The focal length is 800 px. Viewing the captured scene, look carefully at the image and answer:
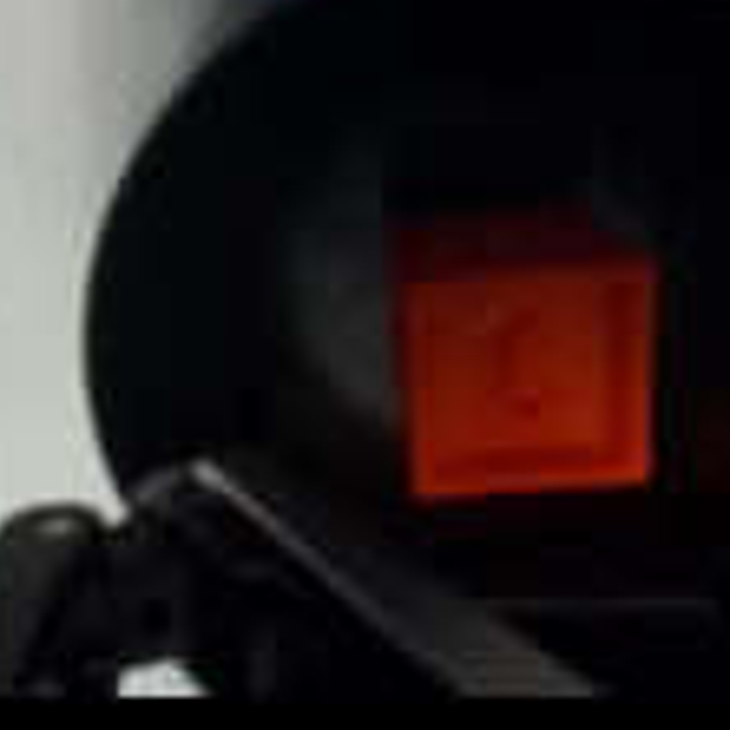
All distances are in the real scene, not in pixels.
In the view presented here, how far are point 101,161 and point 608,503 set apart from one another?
167 millimetres

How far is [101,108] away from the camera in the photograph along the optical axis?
0.202 meters

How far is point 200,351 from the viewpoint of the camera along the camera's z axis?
20.4cm

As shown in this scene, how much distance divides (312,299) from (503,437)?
6.8 cm

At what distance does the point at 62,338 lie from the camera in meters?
0.226

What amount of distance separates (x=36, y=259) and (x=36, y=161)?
2.8cm

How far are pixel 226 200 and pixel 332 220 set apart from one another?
1.36 inches

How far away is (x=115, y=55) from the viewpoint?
0.198 metres

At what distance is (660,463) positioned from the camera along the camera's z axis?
0.736 feet

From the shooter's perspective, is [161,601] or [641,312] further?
[641,312]

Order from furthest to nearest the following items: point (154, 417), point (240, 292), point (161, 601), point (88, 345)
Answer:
point (240, 292), point (154, 417), point (88, 345), point (161, 601)

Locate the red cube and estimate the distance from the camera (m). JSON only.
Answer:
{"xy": [529, 358], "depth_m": 0.183}

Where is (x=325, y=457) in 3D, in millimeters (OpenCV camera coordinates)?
(-12, 26, 233)

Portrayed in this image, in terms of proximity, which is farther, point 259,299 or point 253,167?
point 259,299

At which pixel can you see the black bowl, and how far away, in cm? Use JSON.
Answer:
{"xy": [220, 207], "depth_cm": 19.2}

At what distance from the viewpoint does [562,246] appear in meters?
0.188

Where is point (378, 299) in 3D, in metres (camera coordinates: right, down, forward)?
(0.004, -0.019, 0.227)

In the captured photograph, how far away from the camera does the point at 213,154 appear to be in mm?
172

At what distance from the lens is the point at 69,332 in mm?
225
